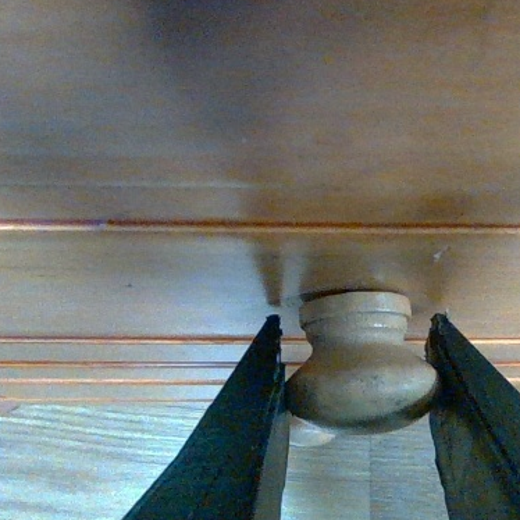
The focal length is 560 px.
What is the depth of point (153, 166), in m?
0.06
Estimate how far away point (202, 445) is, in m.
0.07
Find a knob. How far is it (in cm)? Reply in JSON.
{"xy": [362, 371], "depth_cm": 8.0}
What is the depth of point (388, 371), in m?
0.08
